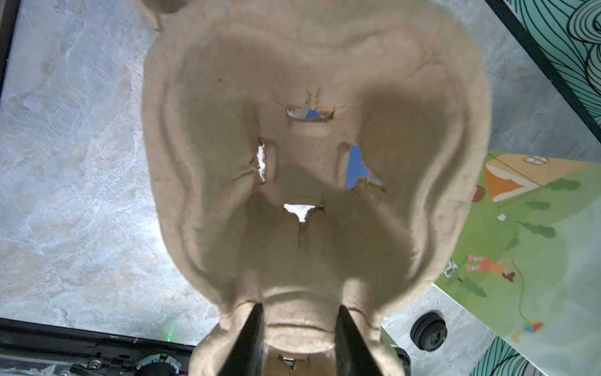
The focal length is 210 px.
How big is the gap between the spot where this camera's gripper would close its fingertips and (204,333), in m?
0.37

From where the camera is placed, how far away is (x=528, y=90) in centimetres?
41.7

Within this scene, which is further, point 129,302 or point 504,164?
point 129,302

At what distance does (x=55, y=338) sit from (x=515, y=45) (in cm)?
88.9

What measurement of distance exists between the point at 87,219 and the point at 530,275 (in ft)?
1.82

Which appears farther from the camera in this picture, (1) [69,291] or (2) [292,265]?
(1) [69,291]

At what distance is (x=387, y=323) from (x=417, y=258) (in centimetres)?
52.2

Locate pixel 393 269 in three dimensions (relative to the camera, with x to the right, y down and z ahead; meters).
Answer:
(0.040, 0.029, 0.086)

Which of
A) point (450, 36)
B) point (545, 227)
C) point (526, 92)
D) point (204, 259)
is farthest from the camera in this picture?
point (526, 92)

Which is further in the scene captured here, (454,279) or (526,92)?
(526,92)

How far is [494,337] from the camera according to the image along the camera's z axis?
2.080ft

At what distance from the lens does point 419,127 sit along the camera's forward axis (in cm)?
7.2

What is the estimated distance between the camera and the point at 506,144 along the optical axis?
0.44m

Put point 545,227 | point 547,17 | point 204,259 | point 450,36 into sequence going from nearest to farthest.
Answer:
point 450,36
point 204,259
point 545,227
point 547,17

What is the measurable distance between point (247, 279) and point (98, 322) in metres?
0.40

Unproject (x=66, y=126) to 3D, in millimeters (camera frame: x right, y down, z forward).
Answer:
(-279, -76, 255)

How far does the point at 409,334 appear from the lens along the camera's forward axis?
20.71 inches

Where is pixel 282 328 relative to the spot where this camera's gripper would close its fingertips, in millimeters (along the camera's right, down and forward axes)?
(-5, 2, -6)

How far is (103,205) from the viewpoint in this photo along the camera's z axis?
28.6cm

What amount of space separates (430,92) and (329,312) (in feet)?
0.27

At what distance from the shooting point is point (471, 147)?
2.49 inches

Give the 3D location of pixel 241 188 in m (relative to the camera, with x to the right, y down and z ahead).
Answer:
(-0.024, -0.002, 0.093)

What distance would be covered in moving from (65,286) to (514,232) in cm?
61.5

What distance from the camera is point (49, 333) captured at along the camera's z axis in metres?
0.31

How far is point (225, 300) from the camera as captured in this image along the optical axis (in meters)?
0.09

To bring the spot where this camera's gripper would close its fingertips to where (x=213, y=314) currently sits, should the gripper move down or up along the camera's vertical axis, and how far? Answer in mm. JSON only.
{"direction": "down", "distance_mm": 148}

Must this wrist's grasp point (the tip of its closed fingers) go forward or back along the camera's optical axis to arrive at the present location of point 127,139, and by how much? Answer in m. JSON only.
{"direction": "forward", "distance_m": 0.179}
